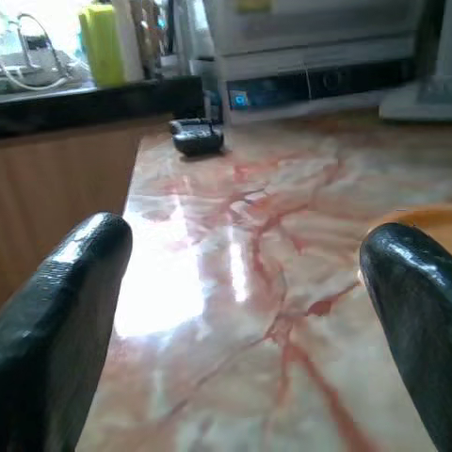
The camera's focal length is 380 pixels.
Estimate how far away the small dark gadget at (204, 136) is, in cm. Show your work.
True size ≈ 8.3 cm
Edge pixels: (173, 140), (223, 134)
Size in pixels = √((223 - 173)² + (140 - 134)²) = 50 px
Distance from the camera = focal length · true size / size in pixels = 380 · 8.3 / 50 = 63.1 cm
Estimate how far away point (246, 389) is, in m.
0.20
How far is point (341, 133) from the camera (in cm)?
68.2
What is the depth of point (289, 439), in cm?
16.9
